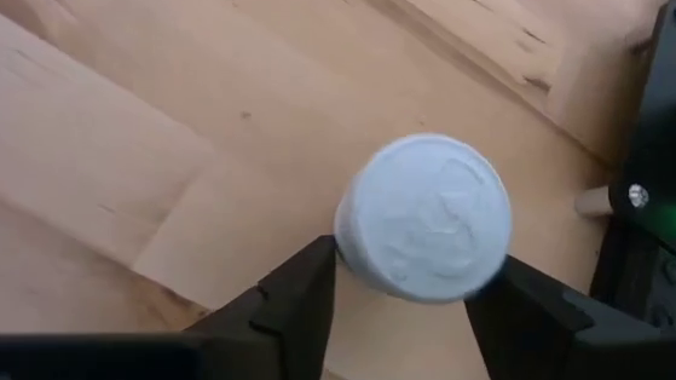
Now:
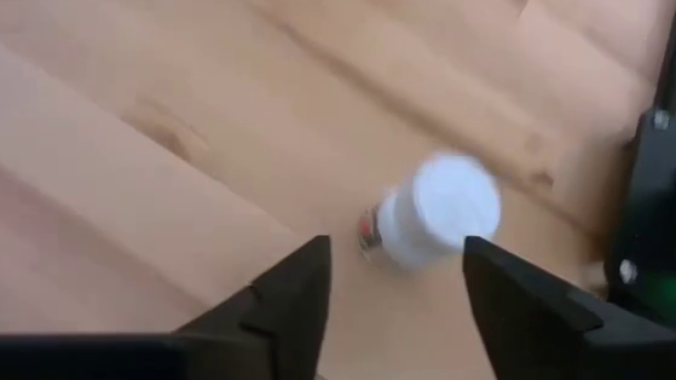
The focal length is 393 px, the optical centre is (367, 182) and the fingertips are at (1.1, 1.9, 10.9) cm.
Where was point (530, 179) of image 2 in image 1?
[521, 83]
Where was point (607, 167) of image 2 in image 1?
[615, 74]
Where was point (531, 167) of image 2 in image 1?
[524, 70]
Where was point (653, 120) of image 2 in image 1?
out of view
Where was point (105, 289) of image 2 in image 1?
out of view
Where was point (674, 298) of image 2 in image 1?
out of view
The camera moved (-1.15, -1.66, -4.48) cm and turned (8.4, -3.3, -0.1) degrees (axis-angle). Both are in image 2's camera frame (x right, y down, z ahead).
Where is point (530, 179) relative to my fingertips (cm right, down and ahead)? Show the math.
In image 1: (521, 83)
Lens distortion: small
Corrected for the turn = (521, 83) rotated by (-8.4, 3.3, 0.1) degrees = (543, 141)
Parallax in y = 141 - 179 = -38 px
Pixels from centre = 141 - 182 = -41 px
Depth = (focal length × move down - pixels from centre × move ahead) / parallax = (393 × (-1.66) - (-41) × (-4.48)) / (-38) = (-652.38 - 183.68) / (-38) = -836.06 / (-38) = 22.0 cm
Right of the camera = (x - centre x) × depth / focal length = (530 - 367) × 22.0 / 393 = 9.1 cm
Down from the camera = (y - centre y) × depth / focal length = (179 - 182) × 22.0 / 393 = -0.2 cm
Offset = (right, down, depth) - fingertips = (9.1, -0.2, 22.0) - (1.1, 1.9, 10.9) = (8.0, -2.1, 11.1) cm
Would closing now pinch that exact spot? no
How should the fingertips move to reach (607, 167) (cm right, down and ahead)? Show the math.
In image 1: (615, 74)
Lens distortion: small
Corrected for the turn = (615, 74) rotated by (-8.4, 3.3, 0.1) degrees = (640, 132)
Parallax in y = 132 - 167 = -35 px
Pixels from centre = 132 - 182 = -50 px
Depth = (focal length × move down - pixels from centre × move ahead) / parallax = (393 × (-1.66) - (-50) × (-4.48)) / (-35) = (-652.38 - 224) / (-35) = -876.38 / (-35) = 25.0 cm
Right of the camera = (x - centre x) × depth / focal length = (607 - 367) × 25.0 / 393 = 15.3 cm
Down from the camera = (y - centre y) × depth / focal length = (167 - 182) × 25.0 / 393 = -1.0 cm
Offset = (right, down, depth) - fingertips = (15.3, -1.0, 25.0) - (1.1, 1.9, 10.9) = (14.2, -2.9, 14.1) cm
Would closing now pinch that exact spot? no
